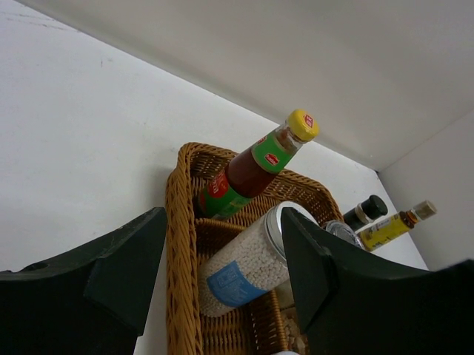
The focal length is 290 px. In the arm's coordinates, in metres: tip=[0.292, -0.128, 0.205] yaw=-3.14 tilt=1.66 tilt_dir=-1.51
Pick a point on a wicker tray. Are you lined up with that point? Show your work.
Wicker tray: at (250, 329)
Spot straight below the gripper: (111, 324)
Offset right in the picture ≈ 0.149 m
Offset up in the picture ≈ 0.020 m
Picture right, in the arm's axes = (cos(yaw), sin(yaw)) = (cos(-3.14), sin(-3.14)) = (-1.000, -0.002)
Picture up, in the arm's axes = (-sin(yaw), cos(yaw)) = (0.002, -1.000)
Move = offset right · picture right + offset up · picture up = 0.149 · (-1.000, -0.002) + 0.020 · (0.002, -1.000) = (-0.149, -0.020) m
Goal = tip + move = (0.292, -0.128) + (-0.149, -0.020) = (0.143, -0.148) m
Length of the move = √((-0.149)² + (-0.020)²) = 0.150 m
Lined up (within 0.02 m)? 0.150 ≥ 0.02, so no
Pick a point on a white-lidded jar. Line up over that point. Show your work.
White-lidded jar: at (249, 266)
Spot straight below the gripper: (111, 324)
Offset right in the picture ≈ 0.075 m
Offset up in the picture ≈ 0.029 m
Picture right, in the arm's axes = (cos(yaw), sin(yaw)) = (cos(-3.14), sin(-3.14)) = (-1.000, -0.002)
Picture up, in the arm's axes = (-sin(yaw), cos(yaw)) = (0.002, -1.000)
Move = offset right · picture right + offset up · picture up = 0.075 · (-1.000, -0.002) + 0.029 · (0.002, -1.000) = (-0.075, -0.029) m
Goal = tip + move = (0.292, -0.128) + (-0.075, -0.029) = (0.217, -0.157) m
Length of the move = √((-0.075)² + (-0.029)²) = 0.080 m
Lined up before moving (within 0.02 m)? 0.080 ≥ 0.02, so no
